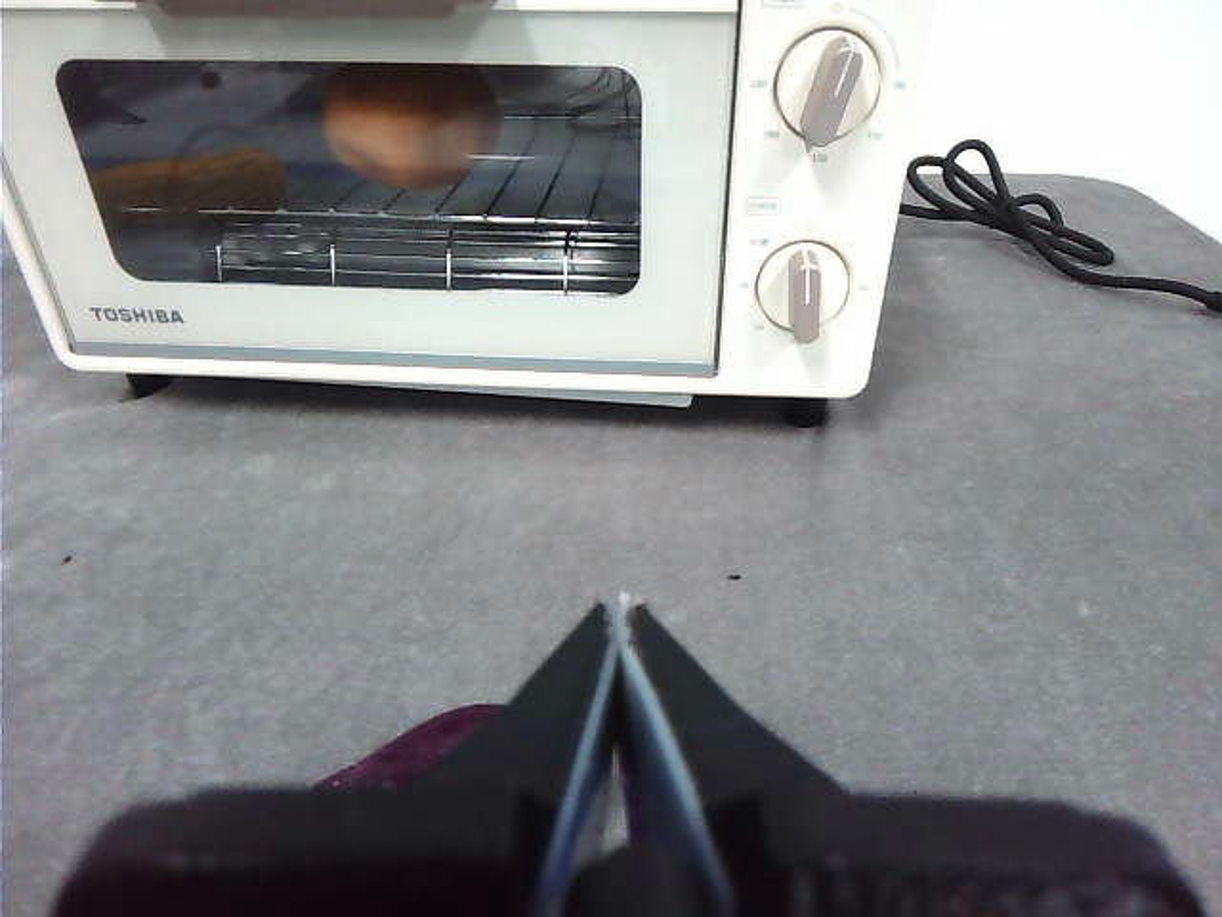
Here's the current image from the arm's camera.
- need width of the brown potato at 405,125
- The estimated width of the brown potato at 405,125 is 4.5 centimeters.
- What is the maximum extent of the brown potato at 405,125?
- The span of the brown potato at 405,125 along its longest direction is 6.6 centimeters.
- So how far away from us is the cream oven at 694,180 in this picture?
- The distance between the lens and the cream oven at 694,180 is 33.0 centimeters.
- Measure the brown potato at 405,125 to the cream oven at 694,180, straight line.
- The actual distance between the brown potato at 405,125 and the cream oven at 694,180 is close to 11.2 centimeters.
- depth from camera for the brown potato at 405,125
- The distance from the camera to the brown potato at 405,125 is 32.8 centimeters.
